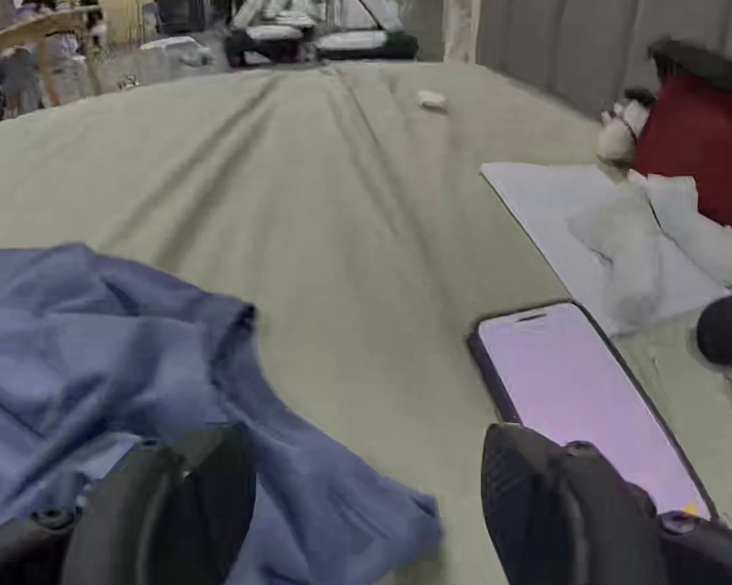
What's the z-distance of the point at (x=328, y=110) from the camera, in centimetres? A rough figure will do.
approx. 49 cm

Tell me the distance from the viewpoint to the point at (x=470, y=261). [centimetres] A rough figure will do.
approx. 26 cm

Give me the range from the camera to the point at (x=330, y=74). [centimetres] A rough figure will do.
approx. 67 cm

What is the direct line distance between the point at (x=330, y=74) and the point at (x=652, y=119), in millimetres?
approx. 571 mm

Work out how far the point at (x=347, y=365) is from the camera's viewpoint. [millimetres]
approx. 195 mm

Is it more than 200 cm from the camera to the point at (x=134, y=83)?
yep

